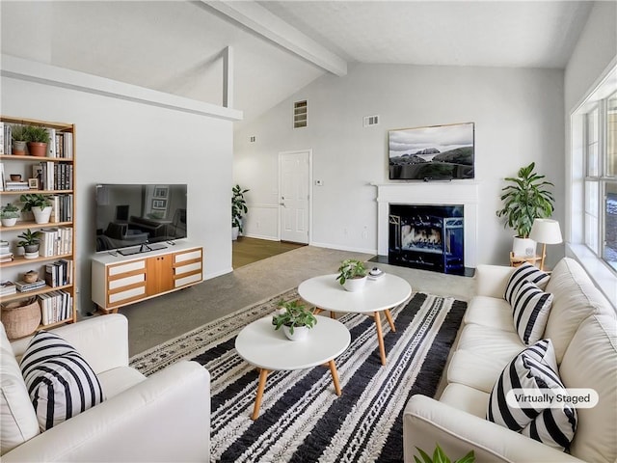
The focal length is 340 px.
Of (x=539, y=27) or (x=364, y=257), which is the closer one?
(x=539, y=27)

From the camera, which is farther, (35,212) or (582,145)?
(582,145)

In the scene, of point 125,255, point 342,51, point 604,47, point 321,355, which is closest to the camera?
point 321,355

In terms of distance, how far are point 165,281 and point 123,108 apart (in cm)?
184

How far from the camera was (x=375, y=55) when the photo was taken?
5.23 m

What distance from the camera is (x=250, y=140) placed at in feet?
25.4

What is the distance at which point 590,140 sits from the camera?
3506 mm

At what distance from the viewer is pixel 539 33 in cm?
329

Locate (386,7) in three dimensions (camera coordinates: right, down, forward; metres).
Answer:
(0.78, -2.25, 3.45)

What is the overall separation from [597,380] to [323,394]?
4.48 ft

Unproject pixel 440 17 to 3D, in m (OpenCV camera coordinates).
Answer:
(1.31, -2.12, 3.41)

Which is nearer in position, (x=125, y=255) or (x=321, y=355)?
(x=321, y=355)

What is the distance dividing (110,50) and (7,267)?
2651 millimetres

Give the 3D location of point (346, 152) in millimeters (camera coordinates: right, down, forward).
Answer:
(696, -1435, 6273)

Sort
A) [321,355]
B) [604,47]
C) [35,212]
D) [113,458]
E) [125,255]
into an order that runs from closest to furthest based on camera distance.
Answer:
[113,458] < [321,355] < [604,47] < [35,212] < [125,255]

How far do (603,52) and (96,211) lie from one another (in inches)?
168

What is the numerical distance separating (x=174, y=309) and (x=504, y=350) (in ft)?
9.66

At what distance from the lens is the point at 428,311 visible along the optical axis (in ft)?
11.2

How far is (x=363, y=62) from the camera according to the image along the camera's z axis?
19.0 ft

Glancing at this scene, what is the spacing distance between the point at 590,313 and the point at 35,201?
3790 millimetres

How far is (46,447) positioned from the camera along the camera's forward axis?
0.97 m

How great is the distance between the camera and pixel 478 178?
197 inches

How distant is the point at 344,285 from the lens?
279 cm
